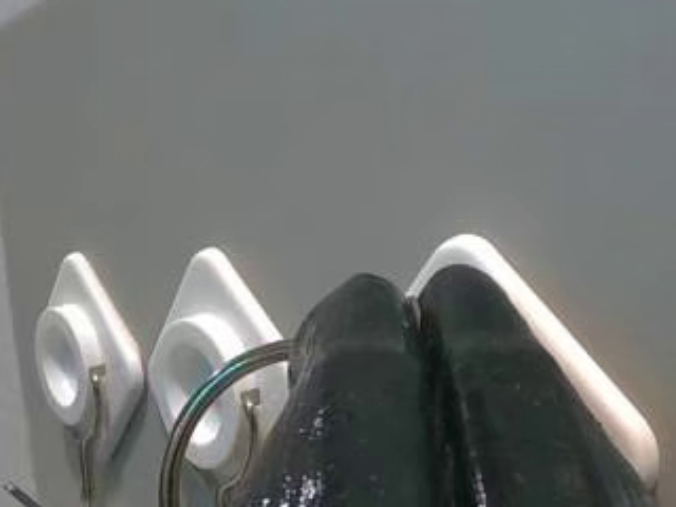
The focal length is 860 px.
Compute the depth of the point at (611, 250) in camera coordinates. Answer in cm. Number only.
10.1
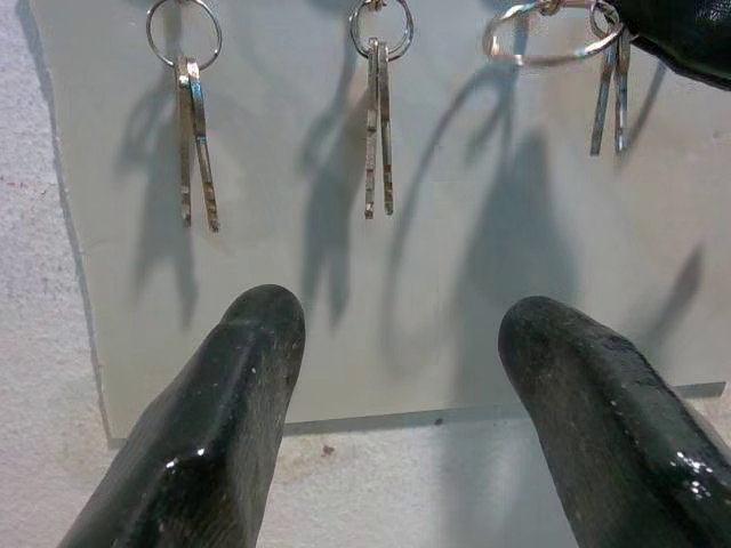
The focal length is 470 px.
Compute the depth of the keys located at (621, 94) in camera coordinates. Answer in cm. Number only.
18.1
